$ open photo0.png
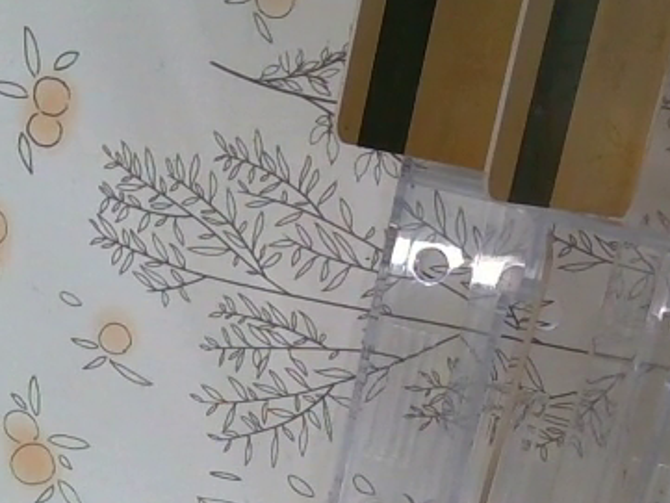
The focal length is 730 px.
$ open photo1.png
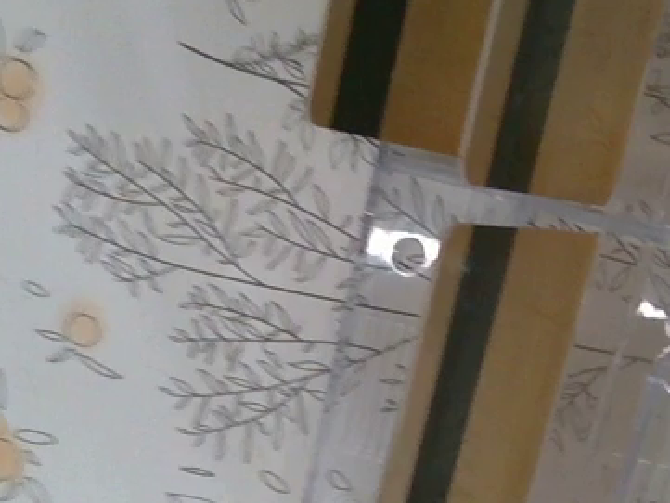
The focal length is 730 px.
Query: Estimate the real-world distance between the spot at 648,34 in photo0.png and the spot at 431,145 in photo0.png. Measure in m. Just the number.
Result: 0.040
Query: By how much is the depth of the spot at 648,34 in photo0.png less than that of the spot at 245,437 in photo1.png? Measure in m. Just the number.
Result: 0.060
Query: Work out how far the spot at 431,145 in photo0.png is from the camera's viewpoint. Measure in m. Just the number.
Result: 0.128
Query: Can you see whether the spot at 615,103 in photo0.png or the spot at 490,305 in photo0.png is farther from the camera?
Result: spot at 490,305 in photo0.png
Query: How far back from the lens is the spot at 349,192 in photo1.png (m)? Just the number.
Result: 0.156
